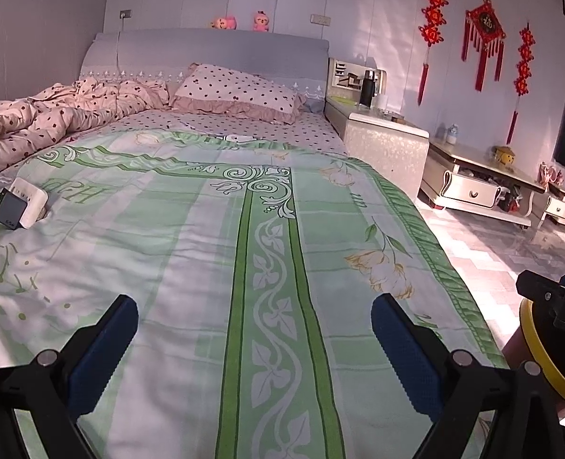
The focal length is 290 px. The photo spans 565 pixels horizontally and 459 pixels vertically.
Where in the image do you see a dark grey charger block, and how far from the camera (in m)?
[9, 208], 0.349 m

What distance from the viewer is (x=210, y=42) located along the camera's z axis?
1.811m

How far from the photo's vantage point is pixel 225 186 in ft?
2.057

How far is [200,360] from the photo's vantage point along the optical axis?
0.831 feet

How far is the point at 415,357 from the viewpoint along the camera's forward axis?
0.081 meters

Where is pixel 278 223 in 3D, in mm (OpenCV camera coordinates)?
(-6, -11, 518)

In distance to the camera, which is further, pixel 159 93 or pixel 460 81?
pixel 460 81

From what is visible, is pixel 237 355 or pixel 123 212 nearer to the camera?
pixel 237 355

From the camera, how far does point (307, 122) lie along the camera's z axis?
1601 millimetres

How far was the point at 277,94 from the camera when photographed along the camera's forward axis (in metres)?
1.614

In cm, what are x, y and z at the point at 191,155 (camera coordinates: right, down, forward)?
(-25.1, -20.5, 76.0)

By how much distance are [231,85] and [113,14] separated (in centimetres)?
162.1

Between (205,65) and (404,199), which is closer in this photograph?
(404,199)

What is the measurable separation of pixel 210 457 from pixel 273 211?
438 millimetres

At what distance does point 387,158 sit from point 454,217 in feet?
3.593

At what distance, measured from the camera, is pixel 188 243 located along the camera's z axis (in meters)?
0.427

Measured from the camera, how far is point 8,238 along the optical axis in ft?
1.017

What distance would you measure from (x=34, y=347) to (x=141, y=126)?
1179 millimetres
